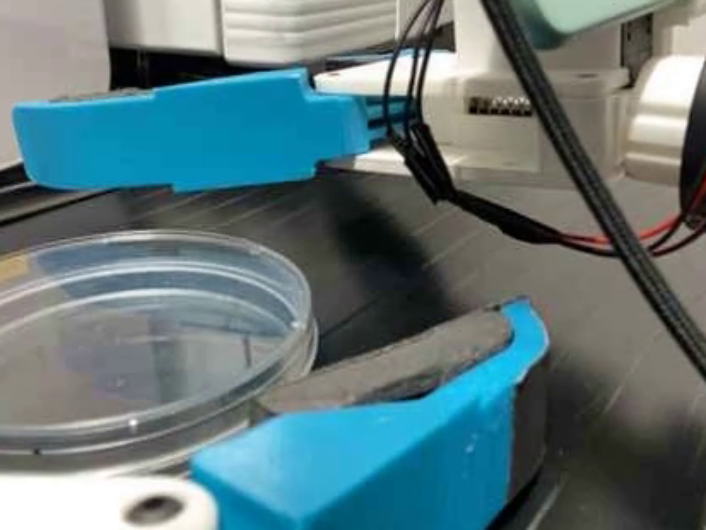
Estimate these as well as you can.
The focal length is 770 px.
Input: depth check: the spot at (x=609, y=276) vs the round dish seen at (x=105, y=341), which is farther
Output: The spot at (x=609, y=276) is the farther one.
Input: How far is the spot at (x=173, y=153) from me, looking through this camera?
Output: 25.8 centimeters from the camera.
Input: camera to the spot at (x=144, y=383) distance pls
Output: About 19.7 centimeters.
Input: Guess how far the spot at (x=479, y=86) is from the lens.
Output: It's 22.8 centimeters away.
